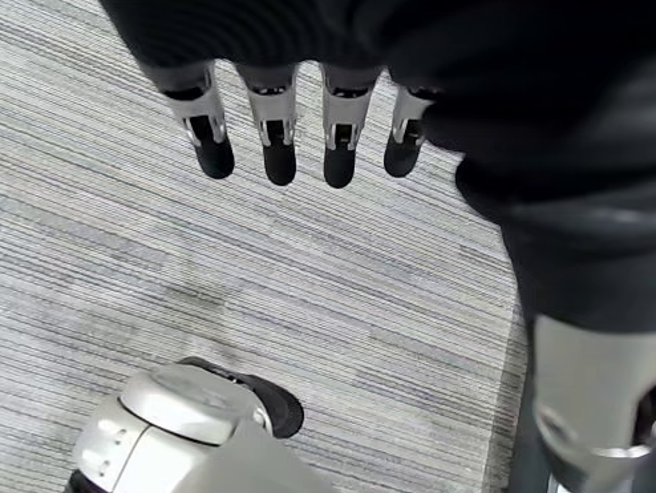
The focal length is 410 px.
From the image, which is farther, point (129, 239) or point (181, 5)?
point (129, 239)

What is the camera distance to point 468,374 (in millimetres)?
639

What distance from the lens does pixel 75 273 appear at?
549 mm

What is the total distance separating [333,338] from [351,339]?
2.7 cm

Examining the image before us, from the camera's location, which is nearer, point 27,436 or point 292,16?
point 292,16

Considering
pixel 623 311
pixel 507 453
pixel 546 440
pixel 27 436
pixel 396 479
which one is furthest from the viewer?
pixel 507 453

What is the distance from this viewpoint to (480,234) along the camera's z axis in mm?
702

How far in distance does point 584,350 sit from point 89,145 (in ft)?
2.169

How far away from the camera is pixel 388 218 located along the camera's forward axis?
2.200 ft

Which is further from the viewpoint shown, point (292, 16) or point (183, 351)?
point (183, 351)

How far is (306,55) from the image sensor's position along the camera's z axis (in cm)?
8.7

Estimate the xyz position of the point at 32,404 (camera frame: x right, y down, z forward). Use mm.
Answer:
(-359, 193, 504)

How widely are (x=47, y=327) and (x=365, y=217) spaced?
46.0 cm

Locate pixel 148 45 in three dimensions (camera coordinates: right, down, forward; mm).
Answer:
(-37, -41, 89)

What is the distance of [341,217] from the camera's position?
2.142ft

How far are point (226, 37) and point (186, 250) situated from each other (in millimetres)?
538

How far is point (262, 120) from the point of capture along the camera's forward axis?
17.4 centimetres

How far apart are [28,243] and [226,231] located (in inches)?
9.66

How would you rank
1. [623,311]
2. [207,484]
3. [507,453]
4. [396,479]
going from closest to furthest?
[623,311], [207,484], [396,479], [507,453]

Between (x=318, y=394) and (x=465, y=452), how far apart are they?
248mm

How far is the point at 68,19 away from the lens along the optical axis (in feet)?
2.054

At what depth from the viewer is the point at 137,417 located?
216mm

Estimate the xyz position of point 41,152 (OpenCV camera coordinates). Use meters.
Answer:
(-0.383, -0.125, 0.575)
